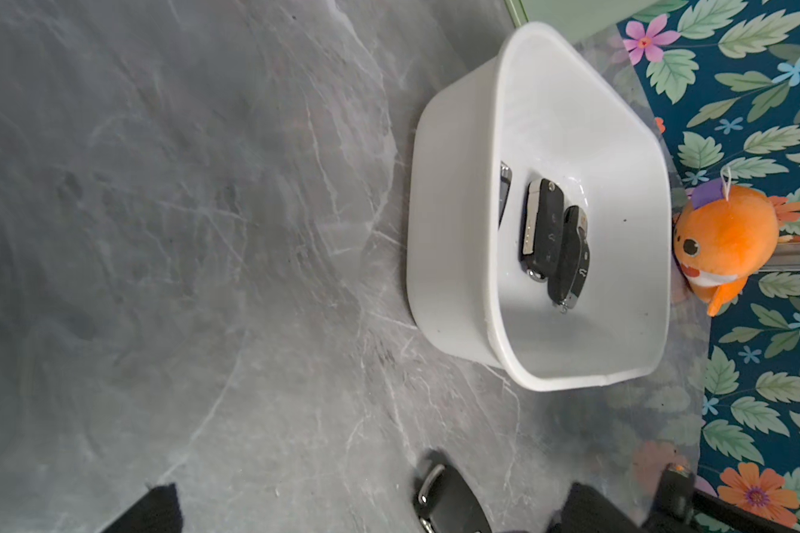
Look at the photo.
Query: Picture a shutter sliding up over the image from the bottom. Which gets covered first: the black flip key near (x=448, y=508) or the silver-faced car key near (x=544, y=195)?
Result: the black flip key
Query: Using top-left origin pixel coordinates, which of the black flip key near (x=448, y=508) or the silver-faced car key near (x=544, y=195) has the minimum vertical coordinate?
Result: the silver-faced car key
